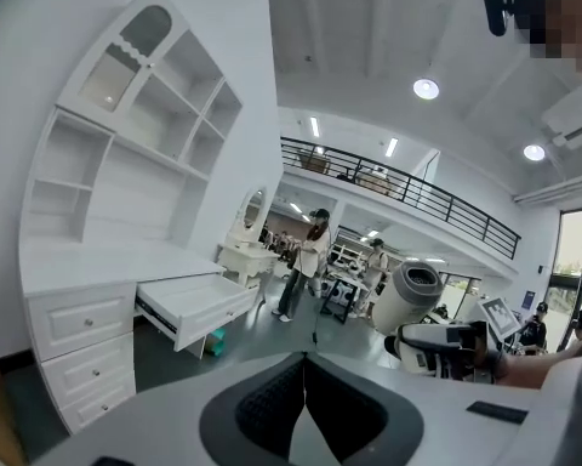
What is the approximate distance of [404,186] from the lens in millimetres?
4321

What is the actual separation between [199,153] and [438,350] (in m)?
1.599

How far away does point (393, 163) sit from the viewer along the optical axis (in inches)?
225.01

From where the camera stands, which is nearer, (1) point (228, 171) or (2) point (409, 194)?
(1) point (228, 171)

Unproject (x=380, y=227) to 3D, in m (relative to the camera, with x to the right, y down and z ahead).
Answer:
(2.756, -0.225, 5.348)

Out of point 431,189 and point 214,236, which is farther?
point 431,189

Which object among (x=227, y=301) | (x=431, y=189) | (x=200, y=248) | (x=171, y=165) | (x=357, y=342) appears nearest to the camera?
(x=227, y=301)

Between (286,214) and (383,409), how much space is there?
21.048 ft

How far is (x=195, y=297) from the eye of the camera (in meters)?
0.871

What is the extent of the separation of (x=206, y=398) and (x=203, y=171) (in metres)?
1.435

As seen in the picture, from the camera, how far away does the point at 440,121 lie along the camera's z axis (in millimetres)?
3626

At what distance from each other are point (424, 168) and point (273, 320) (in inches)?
254.95

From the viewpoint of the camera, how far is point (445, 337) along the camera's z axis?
6.01 inches

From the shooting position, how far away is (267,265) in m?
2.393

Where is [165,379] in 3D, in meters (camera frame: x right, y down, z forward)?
(-0.836, 0.901, 0.825)

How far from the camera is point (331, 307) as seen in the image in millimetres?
3431

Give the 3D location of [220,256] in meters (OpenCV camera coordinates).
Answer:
(-0.802, 0.253, 1.993)

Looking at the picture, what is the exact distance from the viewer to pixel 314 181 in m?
4.658

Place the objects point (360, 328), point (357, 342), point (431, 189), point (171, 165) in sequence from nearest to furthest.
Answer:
1. point (171, 165)
2. point (357, 342)
3. point (360, 328)
4. point (431, 189)

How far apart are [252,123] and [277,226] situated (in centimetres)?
468.2

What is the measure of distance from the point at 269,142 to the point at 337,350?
2.758m

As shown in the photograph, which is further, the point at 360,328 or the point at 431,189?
the point at 431,189

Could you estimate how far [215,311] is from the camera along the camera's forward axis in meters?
0.674
